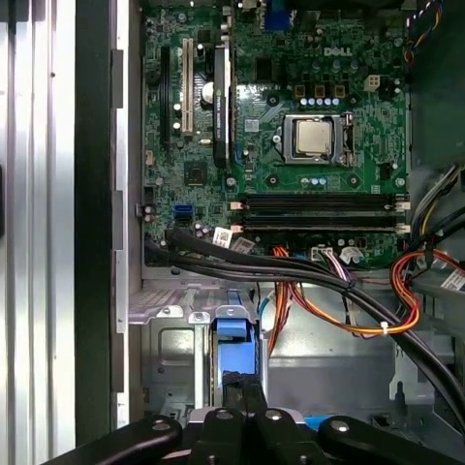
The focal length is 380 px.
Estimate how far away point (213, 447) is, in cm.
9.2
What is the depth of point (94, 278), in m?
0.20
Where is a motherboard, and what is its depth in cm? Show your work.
Pixel: (275, 130)
Edges: (143, 130), (406, 136)
Apparent span = √((406 - 143)² + (136 - 130)²) = 263 px
Actual span ≈ 24.4 cm
Depth = focal length × actual span / apparent span = 380 × 24.4 / 263 = 35.3 cm
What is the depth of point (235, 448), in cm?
9.2
